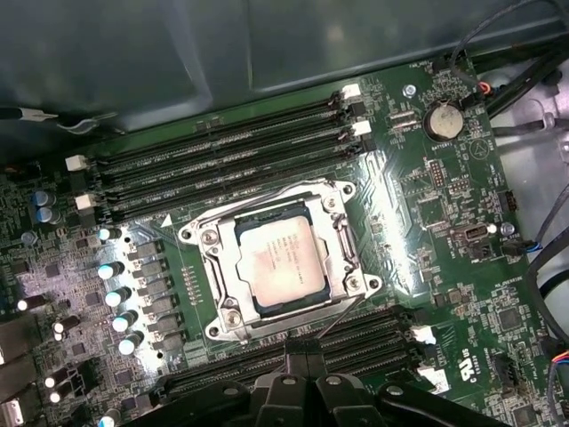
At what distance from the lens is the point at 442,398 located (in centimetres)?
9.8

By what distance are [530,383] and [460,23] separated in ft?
0.684

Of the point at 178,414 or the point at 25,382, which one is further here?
the point at 25,382

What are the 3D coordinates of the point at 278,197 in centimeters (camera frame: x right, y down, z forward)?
(-0.2, -1.1, 19.8)

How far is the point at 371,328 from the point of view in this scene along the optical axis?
0.200 meters

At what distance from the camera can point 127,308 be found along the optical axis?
0.633ft

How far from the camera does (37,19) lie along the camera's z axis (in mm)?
100

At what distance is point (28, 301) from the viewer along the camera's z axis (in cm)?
17.9

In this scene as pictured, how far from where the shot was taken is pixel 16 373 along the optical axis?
17.4 cm

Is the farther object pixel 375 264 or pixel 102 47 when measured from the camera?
pixel 375 264

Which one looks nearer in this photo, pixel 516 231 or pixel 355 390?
pixel 355 390

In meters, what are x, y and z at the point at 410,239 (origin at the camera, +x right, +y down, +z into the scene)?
(0.074, 0.013, 0.205)

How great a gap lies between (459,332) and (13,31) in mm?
243

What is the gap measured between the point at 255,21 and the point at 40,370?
205 millimetres

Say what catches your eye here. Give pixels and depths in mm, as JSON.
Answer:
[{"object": "cpu", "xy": [282, 266], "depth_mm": 191}]

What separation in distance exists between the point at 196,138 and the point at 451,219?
15.4 centimetres

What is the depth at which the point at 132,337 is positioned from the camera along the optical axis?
0.616ft

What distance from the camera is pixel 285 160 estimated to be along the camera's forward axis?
200mm
